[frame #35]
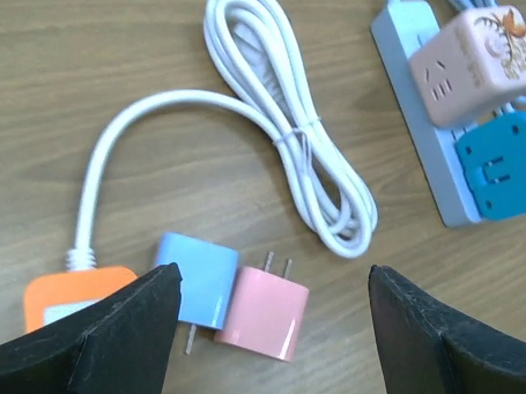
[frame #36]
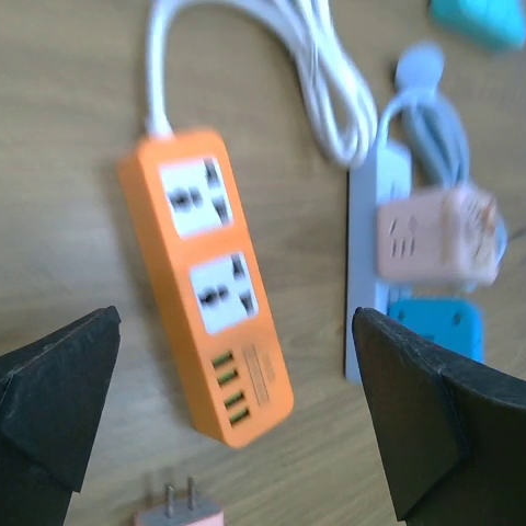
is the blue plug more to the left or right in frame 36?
right

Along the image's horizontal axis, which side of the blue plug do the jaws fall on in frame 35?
left

